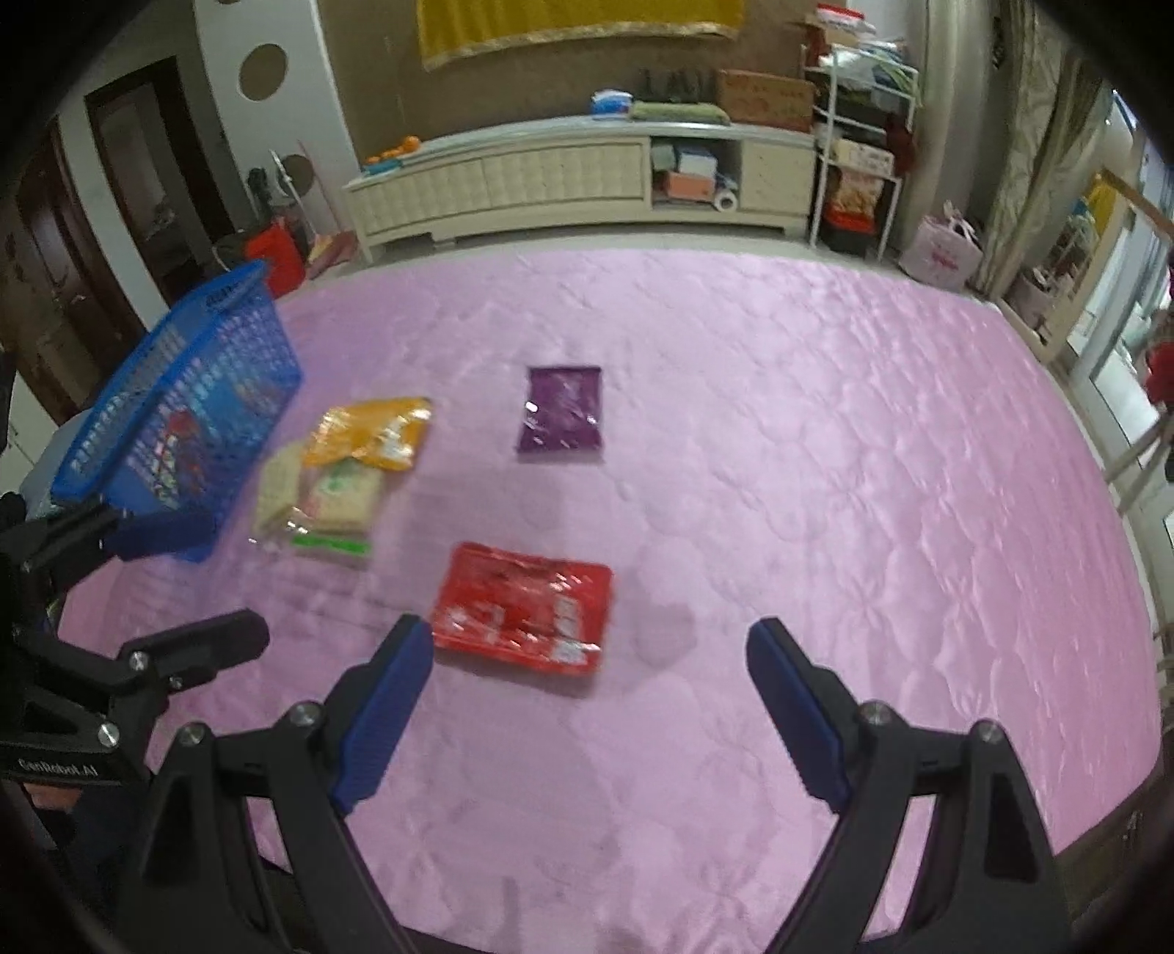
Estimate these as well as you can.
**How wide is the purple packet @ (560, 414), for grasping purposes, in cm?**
Somewhere near 5.4 centimetres.

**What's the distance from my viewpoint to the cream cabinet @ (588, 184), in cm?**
About 126.2 centimetres from the camera.

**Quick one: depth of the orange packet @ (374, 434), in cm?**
28.5 centimetres or so.

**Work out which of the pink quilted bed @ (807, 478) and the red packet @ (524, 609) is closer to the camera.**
The red packet is nearer.

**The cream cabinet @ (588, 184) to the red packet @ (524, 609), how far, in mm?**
It comes to 1530 millimetres.

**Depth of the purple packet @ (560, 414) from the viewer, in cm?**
30.1 centimetres from the camera.

